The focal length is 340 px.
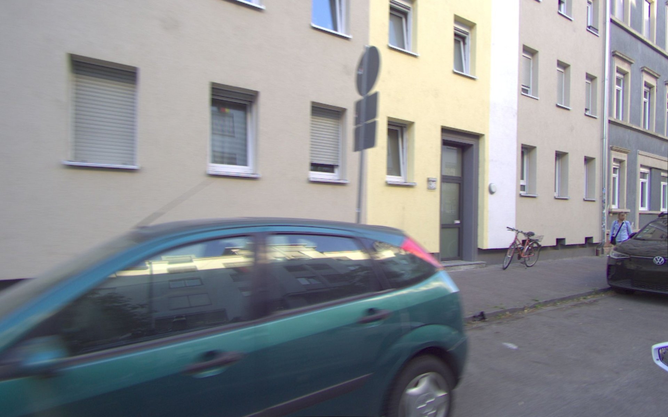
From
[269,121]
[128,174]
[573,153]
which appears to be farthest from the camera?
[573,153]

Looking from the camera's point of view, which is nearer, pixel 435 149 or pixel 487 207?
pixel 435 149

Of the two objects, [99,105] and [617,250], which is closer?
[99,105]

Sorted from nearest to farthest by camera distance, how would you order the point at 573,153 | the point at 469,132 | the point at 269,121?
1. the point at 269,121
2. the point at 469,132
3. the point at 573,153

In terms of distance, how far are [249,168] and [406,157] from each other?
143 inches

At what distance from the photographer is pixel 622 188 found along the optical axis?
13.8 meters

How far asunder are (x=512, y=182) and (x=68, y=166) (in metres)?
9.86

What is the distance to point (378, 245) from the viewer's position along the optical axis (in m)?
2.24

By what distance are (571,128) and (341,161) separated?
8.92 metres

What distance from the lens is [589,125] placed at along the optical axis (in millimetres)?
11881

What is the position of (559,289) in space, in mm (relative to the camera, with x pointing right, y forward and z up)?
(4360, 6702, -1485)

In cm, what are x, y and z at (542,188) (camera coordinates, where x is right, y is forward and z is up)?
(626, 1041, 67)

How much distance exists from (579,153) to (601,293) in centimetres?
644

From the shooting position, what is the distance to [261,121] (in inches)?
232

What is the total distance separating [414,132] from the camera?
7.71 m

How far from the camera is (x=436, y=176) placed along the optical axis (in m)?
8.09

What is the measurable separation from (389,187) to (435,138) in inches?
68.9

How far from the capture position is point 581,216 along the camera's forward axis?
1160 cm

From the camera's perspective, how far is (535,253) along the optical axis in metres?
9.54

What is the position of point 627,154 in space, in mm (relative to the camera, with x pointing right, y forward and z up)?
(11771, 13886, 2224)

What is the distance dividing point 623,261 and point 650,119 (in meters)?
12.7

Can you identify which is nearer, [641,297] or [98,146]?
[98,146]

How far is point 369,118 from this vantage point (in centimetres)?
432
